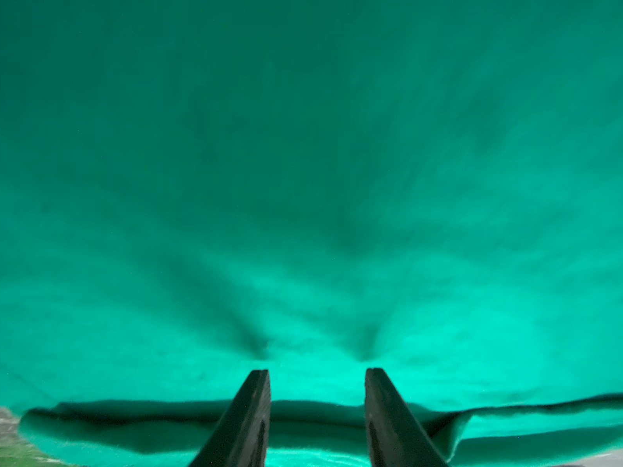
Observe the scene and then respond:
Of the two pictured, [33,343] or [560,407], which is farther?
[560,407]

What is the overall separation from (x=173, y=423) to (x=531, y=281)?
0.164 m

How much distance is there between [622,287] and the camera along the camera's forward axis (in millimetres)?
81

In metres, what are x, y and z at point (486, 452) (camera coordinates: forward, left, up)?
(0.187, -0.127, -0.149)

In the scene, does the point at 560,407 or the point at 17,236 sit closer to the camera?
the point at 17,236

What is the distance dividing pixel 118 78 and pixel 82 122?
1.1 cm

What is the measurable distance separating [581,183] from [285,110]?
2.63 inches

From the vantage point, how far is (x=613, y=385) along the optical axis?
13.9 cm

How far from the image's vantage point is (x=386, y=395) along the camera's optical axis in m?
0.077

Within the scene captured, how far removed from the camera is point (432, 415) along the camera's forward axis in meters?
0.155

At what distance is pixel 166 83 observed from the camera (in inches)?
1.73

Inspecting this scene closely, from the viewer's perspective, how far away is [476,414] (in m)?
0.153

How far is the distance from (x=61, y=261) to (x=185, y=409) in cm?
9.6

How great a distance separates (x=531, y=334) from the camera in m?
0.099

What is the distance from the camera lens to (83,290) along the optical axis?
0.073 metres

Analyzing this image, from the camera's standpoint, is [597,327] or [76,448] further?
[76,448]

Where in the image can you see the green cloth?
[309,162]

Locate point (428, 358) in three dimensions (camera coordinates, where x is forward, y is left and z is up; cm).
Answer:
(10.9, -4.9, -4.9)
